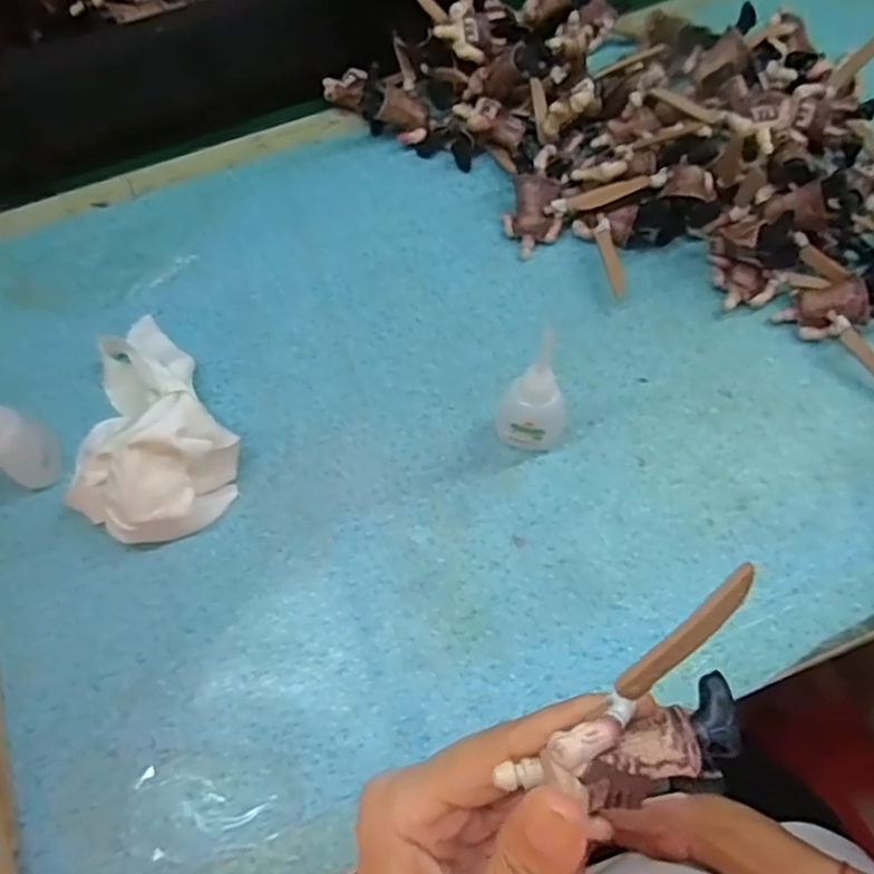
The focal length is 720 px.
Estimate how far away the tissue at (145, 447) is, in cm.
38.1
